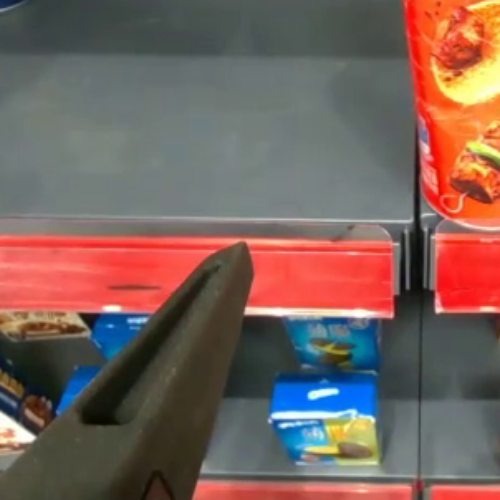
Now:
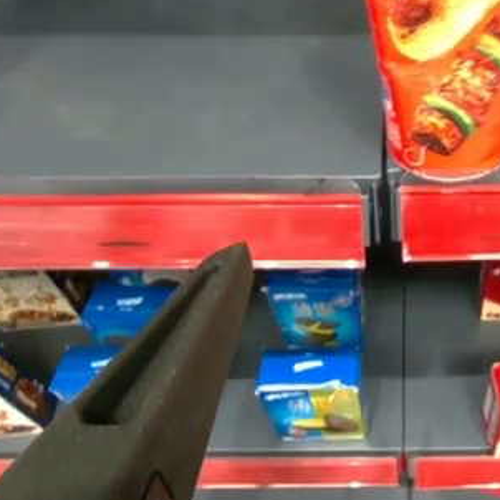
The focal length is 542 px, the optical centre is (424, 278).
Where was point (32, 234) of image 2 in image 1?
[38, 275]
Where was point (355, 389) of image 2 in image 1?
[371, 419]
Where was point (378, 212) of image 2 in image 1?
[409, 260]
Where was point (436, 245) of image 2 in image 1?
[470, 296]
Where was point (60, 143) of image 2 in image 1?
[69, 176]
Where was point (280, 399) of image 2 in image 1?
[294, 427]
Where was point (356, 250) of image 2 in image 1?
[385, 300]
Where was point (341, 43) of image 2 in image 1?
[369, 67]
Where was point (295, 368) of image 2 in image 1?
[310, 395]
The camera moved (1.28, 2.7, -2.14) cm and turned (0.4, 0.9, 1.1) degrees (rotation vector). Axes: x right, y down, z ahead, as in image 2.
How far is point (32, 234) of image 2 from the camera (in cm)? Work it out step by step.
Same point in image 1: (38, 275)
Lens distortion: too large to triangulate
Depth ≈ 27.7 cm
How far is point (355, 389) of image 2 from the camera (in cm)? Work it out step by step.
Same point in image 1: (371, 419)
Lens distortion: small
Corrected for the turn = (371, 419) rotated by (-0.4, -0.9, -1.1) degrees = (365, 424)
Shift in y = 424 − 389 = 35 px
Pixels from centre = 424 − 278 = 146 px
Depth = (focal length × move down − pixels from centre × move ahead) / shift = (542 × 2.7 − 146 × (-2.14)) / 35 = (1463.4 − (-312.44)) / 35 = 1775.84 / 35 = 50.7 cm
